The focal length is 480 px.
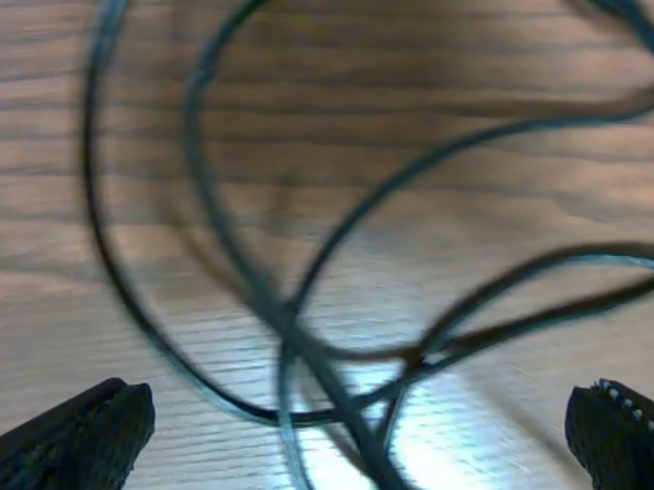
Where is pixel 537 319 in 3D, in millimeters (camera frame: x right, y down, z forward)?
(77, 27, 168)

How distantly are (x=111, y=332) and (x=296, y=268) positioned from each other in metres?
0.07

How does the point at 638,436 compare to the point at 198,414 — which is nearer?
the point at 638,436

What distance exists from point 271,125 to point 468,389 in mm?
117

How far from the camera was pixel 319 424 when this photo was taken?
0.17m

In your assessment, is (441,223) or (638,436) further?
(441,223)

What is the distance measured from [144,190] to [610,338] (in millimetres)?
175

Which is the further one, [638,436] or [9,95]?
[9,95]

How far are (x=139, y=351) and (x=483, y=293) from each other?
121 millimetres

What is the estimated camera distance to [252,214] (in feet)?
0.54

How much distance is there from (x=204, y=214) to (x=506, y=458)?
0.14 metres

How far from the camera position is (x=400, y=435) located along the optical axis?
17.0 centimetres

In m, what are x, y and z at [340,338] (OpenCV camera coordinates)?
(0.005, 0.033, 0.167)

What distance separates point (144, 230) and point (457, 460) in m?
0.14

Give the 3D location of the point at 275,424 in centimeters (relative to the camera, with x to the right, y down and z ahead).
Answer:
(-1.8, 6.3, 16.9)

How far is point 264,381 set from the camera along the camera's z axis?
6.61 inches

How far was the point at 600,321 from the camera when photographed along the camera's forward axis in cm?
16.9

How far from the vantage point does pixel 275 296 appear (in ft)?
0.54

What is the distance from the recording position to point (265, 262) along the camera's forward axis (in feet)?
0.54

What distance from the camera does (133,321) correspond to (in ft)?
0.54

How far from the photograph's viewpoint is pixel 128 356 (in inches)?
6.55
